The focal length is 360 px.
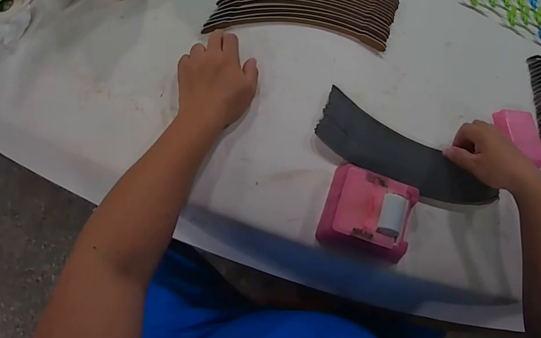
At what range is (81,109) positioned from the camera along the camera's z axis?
1.497ft

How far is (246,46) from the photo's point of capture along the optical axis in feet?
1.69

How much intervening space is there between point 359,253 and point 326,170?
116 mm

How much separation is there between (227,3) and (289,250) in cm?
39.4

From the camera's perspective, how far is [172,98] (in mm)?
476

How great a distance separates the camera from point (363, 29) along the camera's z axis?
53.5 centimetres

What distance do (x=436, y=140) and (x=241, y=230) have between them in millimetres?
304

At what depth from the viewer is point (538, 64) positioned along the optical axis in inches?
22.05

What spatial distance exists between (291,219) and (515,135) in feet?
1.27

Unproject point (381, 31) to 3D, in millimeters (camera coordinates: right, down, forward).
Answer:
(188, -226, 539)

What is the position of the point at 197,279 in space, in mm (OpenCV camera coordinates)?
(-112, 172, 524)

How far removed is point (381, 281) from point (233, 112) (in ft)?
0.97

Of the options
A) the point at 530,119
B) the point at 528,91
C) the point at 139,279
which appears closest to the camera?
the point at 139,279

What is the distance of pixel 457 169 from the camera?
46.2 centimetres

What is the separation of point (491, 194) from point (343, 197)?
0.818 feet

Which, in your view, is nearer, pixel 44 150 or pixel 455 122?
pixel 44 150

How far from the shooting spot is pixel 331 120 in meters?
0.48

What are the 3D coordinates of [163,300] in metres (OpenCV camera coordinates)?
(-0.159, 0.201, 0.492)

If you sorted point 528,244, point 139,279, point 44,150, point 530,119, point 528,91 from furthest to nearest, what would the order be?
point 528,91 > point 530,119 > point 44,150 > point 528,244 > point 139,279

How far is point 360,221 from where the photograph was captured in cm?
40.8

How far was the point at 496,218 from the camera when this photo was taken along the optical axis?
0.45m
